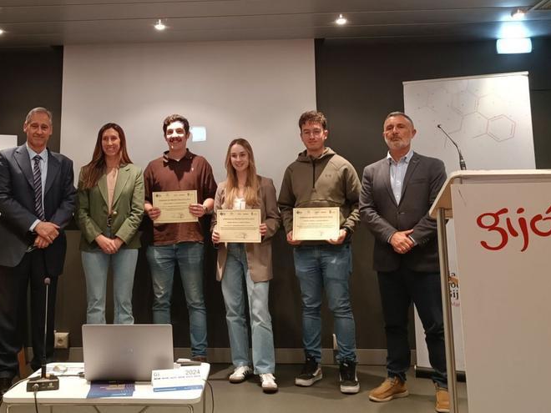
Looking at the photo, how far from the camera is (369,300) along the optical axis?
3.72 meters

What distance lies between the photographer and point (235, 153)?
3119mm

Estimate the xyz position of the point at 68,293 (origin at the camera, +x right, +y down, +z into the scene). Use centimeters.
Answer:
(-176, 74, 370)

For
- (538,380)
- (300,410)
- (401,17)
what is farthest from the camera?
(401,17)

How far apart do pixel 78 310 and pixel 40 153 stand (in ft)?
4.61

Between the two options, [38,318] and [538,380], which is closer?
[538,380]

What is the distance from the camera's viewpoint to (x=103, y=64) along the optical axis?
3831 mm

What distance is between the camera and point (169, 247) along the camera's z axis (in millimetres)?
3213

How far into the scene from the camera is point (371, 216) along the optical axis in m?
2.81

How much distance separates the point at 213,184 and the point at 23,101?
79.4 inches

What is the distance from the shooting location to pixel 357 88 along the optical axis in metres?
3.90

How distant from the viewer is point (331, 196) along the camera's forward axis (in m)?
3.09

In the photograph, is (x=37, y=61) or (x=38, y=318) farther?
(x=37, y=61)

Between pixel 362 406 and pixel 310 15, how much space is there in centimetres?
278

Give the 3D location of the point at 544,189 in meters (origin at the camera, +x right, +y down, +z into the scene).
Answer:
(0.85, -0.05, 1.44)

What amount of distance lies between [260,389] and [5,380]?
1643 millimetres

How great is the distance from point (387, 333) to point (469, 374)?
1.48 meters

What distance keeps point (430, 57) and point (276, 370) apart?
296 centimetres

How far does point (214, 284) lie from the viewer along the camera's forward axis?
3.72 m

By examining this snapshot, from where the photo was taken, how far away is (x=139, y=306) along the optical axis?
3703mm

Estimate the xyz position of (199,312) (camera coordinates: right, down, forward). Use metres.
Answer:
(-0.56, 0.78, 3.25)

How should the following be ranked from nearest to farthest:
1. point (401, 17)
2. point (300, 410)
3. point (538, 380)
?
point (538, 380) < point (300, 410) < point (401, 17)
